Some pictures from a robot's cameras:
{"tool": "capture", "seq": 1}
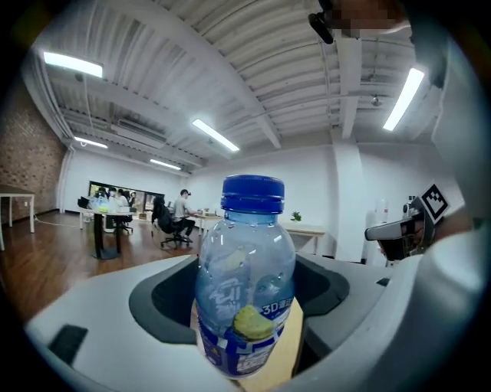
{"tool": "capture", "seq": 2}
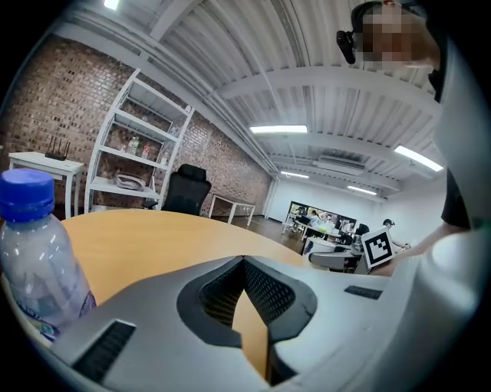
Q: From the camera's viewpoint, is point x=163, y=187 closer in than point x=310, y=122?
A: Yep
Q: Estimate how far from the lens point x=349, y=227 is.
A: 14.0 ft
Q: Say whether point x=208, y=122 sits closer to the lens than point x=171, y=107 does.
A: Nope
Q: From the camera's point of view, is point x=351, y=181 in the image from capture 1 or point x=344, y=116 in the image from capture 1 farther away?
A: Point x=351, y=181 in the image from capture 1
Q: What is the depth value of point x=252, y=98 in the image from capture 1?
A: 5.4 ft
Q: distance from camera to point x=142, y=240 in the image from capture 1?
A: 7.0 ft
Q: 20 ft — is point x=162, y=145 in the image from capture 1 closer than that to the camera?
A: Yep
